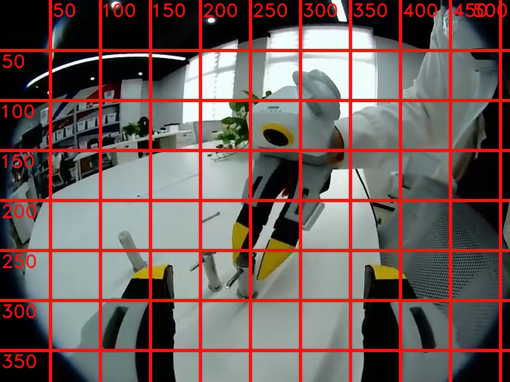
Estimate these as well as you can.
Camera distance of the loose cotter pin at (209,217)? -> Approximately 33.0 cm.
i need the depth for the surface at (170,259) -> The surface at (170,259) sits about 21.4 cm away.
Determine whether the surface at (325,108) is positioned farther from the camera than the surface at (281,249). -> No
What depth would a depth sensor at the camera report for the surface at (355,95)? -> Roughly 183.7 cm from the viewpoint.
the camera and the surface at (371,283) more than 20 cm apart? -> No
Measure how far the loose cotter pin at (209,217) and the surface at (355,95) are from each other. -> Roughly 251.1 cm.
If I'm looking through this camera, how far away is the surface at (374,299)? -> 6.3 cm.
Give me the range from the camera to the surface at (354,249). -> The camera is 26.3 cm from the surface at (354,249).
